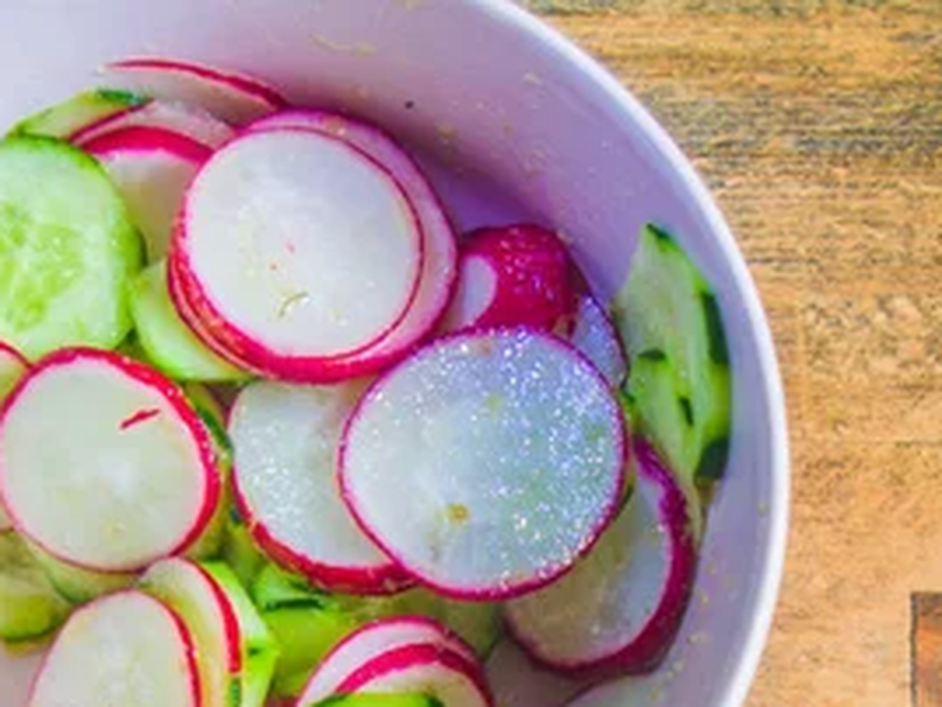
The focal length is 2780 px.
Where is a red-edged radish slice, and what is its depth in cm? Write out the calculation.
Pixel: (485, 463)
Edges: (355, 516), (621, 407)
Size in pixels = √((621 - 355)² + (516 - 407)²) = 287 px
True size ≈ 3.6 cm
Distance from the camera = focal length · true size / size in pixels = 2780 · 3.6 / 287 = 34.9 cm
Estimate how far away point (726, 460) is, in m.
0.34
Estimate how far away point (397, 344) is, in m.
0.35
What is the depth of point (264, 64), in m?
0.35
